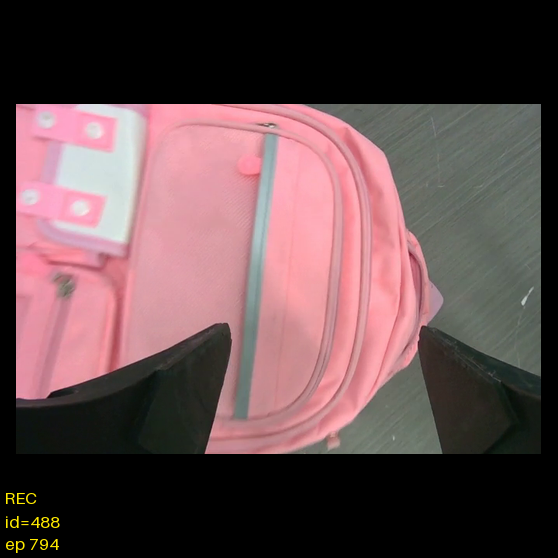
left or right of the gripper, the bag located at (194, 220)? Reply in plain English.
Left, I think.
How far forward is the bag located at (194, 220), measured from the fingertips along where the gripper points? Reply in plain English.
Something like 0.115 meters.
